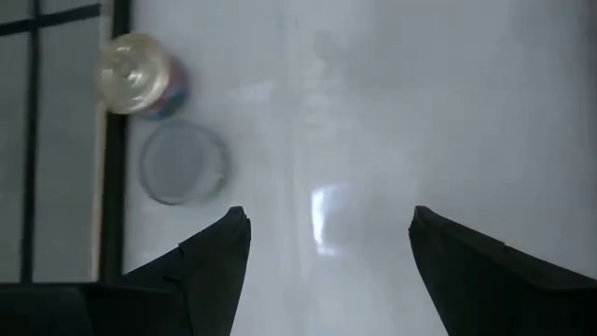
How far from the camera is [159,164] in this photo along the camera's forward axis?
29.5 cm

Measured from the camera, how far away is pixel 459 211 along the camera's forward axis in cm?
26.6

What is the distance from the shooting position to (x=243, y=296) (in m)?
0.302

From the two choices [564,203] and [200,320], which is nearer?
[200,320]

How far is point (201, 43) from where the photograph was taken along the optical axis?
34.0 cm

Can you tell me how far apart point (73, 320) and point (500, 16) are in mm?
354

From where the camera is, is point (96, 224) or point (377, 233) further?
point (96, 224)

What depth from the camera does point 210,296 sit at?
7.0cm

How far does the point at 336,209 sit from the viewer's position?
290 mm

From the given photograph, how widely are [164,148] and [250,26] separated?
0.160m

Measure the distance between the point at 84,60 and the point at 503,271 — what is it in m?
1.862

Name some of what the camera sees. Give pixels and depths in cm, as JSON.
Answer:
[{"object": "silver-lidded can", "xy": [136, 77], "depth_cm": 30.2}]

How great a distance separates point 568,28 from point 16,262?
2058 mm

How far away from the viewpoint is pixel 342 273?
284mm

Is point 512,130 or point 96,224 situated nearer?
point 512,130

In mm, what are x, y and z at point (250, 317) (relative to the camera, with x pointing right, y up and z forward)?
(-50, -145, 298)

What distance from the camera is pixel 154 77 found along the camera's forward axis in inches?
11.72

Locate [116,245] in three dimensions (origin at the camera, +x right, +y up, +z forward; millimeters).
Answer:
(-205, -83, 331)
